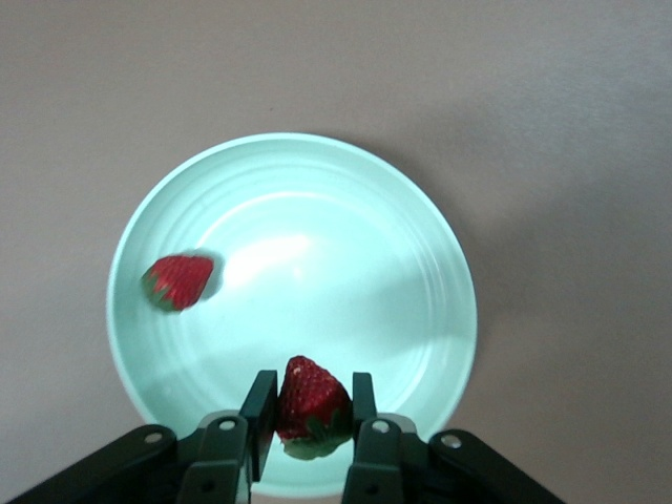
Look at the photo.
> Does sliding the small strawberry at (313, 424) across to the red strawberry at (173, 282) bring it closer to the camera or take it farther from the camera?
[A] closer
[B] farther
[B]
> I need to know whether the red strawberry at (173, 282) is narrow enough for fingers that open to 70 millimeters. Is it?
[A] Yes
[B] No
[A]
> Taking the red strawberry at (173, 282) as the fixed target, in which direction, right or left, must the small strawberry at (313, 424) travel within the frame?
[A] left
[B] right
[A]
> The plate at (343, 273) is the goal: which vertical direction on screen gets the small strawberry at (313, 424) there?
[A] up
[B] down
[A]
